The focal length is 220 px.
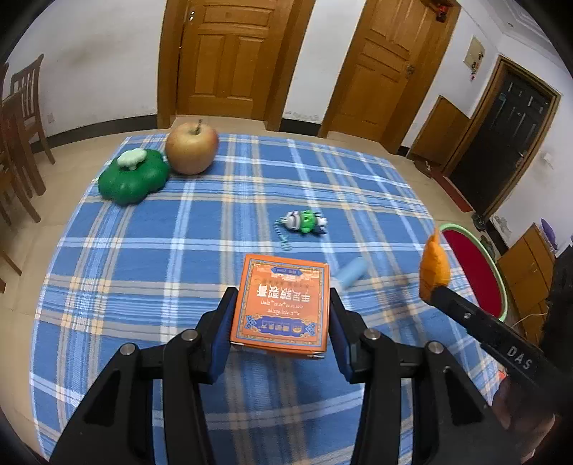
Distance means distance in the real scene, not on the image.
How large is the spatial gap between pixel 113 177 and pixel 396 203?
1.335ft

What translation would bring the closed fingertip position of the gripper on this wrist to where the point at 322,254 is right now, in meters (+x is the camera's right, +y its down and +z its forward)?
(0.039, -0.016, 0.092)

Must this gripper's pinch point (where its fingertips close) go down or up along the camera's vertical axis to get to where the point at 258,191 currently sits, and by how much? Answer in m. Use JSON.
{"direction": "up", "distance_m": 0.090}

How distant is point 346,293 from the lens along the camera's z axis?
199 mm

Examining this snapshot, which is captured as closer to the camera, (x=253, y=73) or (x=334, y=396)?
(x=334, y=396)

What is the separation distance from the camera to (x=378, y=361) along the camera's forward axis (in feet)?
0.198

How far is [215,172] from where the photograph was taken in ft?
0.887

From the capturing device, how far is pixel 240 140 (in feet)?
1.119

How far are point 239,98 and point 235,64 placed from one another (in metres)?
0.312

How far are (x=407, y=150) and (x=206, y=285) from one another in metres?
2.619

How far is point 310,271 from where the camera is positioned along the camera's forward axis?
11.1 centimetres

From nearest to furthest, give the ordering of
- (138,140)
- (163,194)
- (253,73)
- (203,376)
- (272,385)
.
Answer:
(203,376) < (272,385) < (163,194) < (138,140) < (253,73)

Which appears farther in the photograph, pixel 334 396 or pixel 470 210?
pixel 470 210

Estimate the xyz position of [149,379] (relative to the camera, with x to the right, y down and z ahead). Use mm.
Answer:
(-53, 56, 61)

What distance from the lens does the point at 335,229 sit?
0.252 m

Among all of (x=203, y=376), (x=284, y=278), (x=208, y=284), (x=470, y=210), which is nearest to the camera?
(x=203, y=376)

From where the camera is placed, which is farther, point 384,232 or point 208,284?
point 384,232

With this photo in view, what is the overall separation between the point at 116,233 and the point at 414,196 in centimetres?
46.8

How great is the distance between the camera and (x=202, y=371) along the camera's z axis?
0.061m

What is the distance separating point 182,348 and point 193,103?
200.7cm

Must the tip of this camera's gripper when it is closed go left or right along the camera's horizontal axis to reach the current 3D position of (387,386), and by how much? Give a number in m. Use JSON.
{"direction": "right", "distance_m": 0.031}

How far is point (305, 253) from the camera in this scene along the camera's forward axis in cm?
21.9

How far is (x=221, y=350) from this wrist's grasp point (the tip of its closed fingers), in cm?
5.9

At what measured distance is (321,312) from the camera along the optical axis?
0.326 ft

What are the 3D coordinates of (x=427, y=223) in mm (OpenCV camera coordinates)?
(245, -22, 318)

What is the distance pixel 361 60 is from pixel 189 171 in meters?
2.037

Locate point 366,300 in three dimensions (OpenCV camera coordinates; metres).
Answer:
(0.080, 0.063, 0.198)
